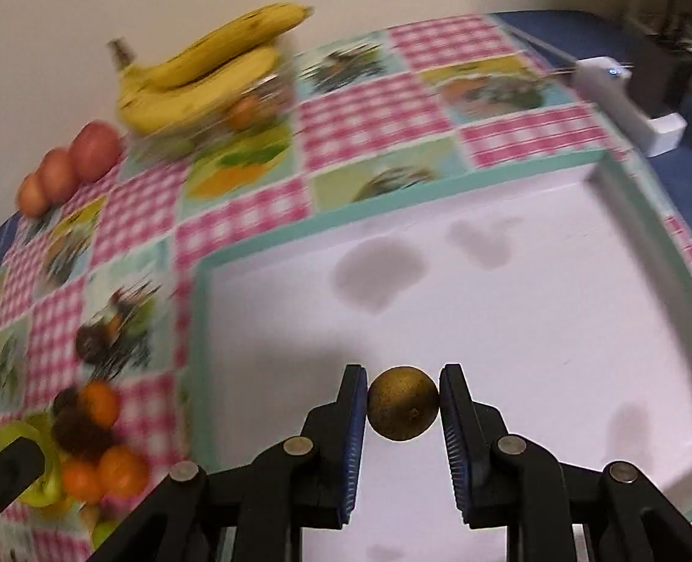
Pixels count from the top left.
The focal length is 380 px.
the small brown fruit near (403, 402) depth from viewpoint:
11.3 cm
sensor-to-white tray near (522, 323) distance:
19.0 cm
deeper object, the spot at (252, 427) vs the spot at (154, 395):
the spot at (154, 395)
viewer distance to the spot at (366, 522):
16.4 cm
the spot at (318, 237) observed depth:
23.8 cm
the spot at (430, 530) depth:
15.3 cm
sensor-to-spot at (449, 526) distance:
15.2 cm
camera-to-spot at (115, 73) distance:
37.7 cm
